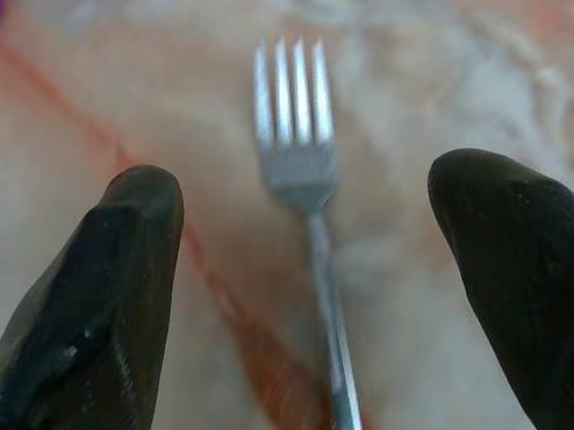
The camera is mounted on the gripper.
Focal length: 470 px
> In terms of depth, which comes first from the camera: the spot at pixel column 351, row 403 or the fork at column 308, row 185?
The spot at pixel column 351, row 403
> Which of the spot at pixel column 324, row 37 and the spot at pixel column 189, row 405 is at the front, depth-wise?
The spot at pixel column 189, row 405
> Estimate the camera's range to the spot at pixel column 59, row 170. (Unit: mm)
Roughly 134 millimeters
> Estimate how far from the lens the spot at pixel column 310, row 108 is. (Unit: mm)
Roughly 151 millimeters
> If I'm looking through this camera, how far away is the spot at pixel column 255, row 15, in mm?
Roughly 167 millimeters
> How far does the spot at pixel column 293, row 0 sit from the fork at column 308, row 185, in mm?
Roughly 79 millimeters
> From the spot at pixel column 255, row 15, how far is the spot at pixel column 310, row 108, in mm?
Roughly 46 millimeters
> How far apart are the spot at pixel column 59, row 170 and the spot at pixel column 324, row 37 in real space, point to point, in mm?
Roughly 101 millimeters
